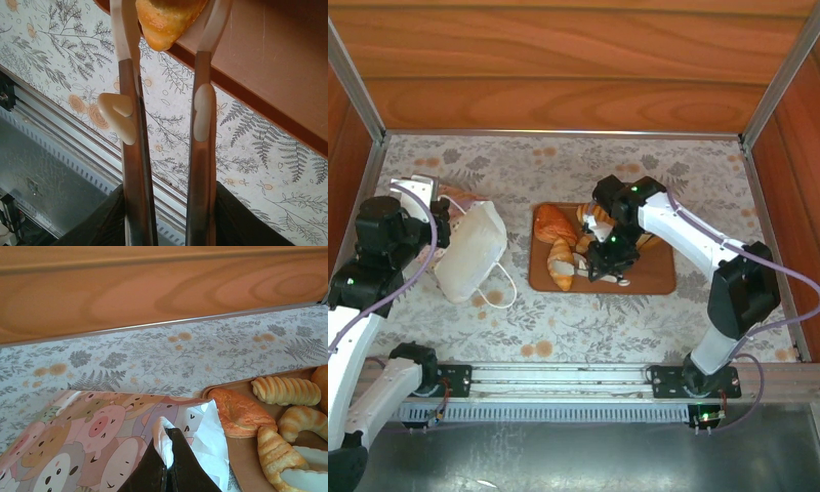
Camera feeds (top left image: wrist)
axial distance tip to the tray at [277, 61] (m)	0.088
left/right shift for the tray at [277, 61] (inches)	right 3.3
